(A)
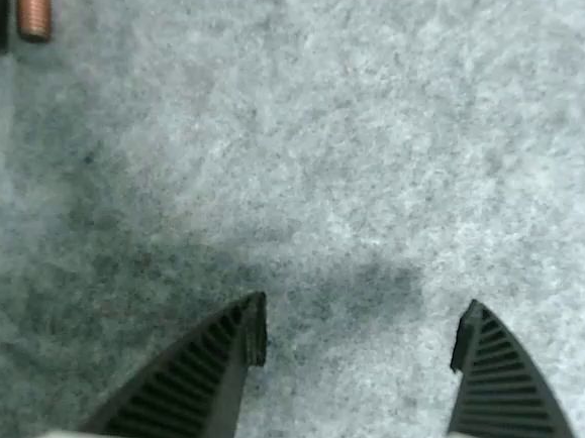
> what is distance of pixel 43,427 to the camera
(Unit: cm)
Estimated at 13 centimetres.
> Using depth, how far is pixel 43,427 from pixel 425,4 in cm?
Best guess: 17 centimetres.
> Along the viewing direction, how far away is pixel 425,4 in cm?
It's roughly 15 centimetres from the lens.
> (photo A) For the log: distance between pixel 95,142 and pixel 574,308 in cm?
Roughly 15 centimetres in a straight line.
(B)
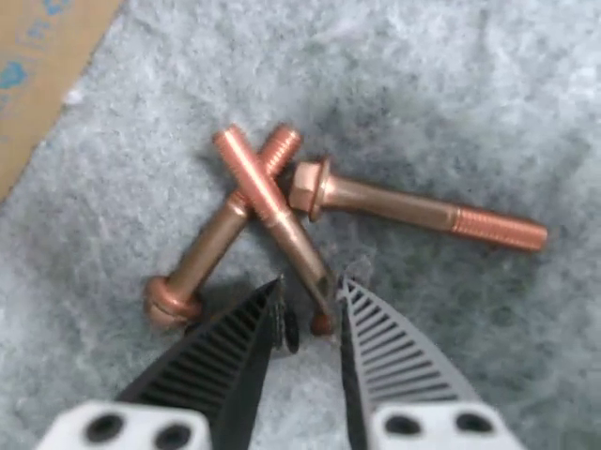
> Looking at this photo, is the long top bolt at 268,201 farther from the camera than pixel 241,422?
yes
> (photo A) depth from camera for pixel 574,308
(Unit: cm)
Roughly 14 centimetres from the viewpoint.
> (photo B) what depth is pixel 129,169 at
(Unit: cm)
Its depth is about 14 centimetres.
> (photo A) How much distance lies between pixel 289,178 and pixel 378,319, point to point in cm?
About 5 centimetres apart.
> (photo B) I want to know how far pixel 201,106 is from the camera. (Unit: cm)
I'd estimate 13 centimetres.
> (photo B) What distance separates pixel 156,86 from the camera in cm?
Depth: 13 centimetres.
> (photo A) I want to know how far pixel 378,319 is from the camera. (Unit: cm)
I'd say 14 centimetres.
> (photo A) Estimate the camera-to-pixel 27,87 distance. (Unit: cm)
Roughly 14 centimetres from the viewpoint.
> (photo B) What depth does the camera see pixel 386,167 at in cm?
It's 13 centimetres away.
